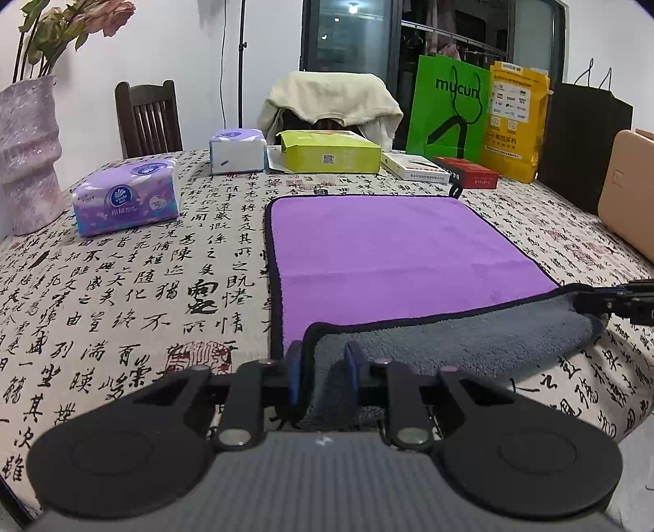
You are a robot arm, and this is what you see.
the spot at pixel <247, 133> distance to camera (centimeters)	49.9
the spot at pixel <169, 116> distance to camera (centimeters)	98.1
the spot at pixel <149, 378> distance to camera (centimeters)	15.6
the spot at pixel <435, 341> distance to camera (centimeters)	17.7
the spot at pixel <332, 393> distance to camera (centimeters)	14.0
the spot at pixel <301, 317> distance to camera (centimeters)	20.8
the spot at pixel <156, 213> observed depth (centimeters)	31.6
